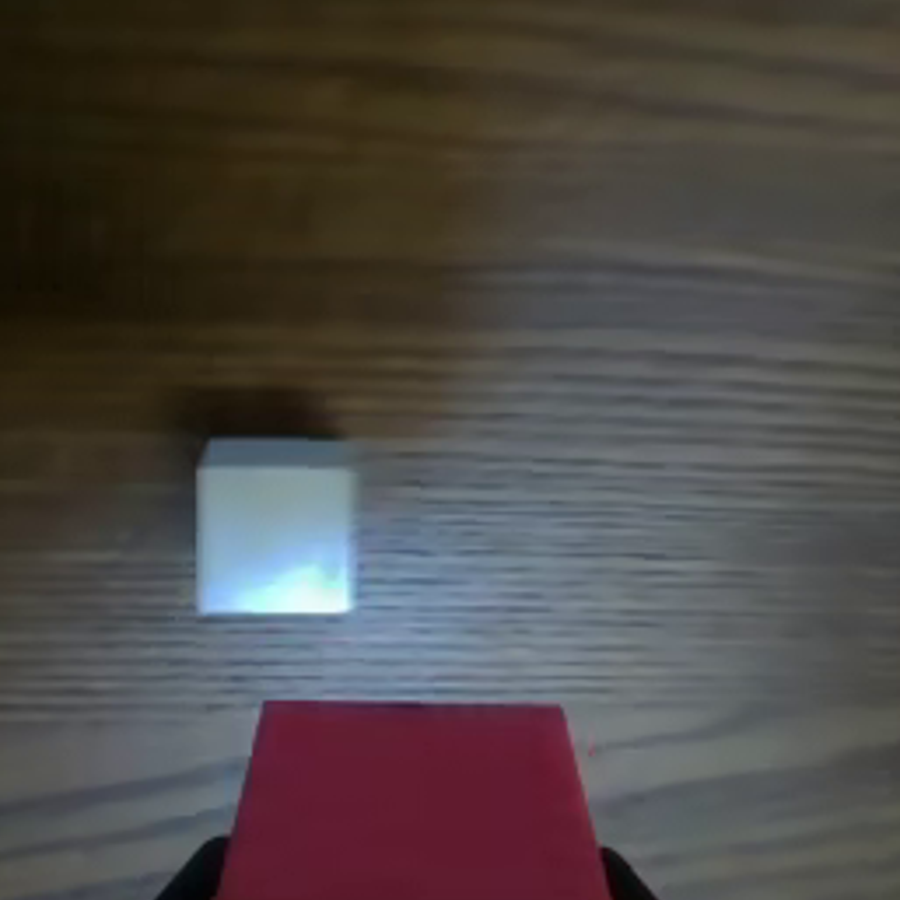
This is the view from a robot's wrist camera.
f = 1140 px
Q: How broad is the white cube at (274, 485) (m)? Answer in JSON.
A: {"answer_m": 0.027}
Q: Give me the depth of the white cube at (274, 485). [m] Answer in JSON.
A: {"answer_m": 0.202}
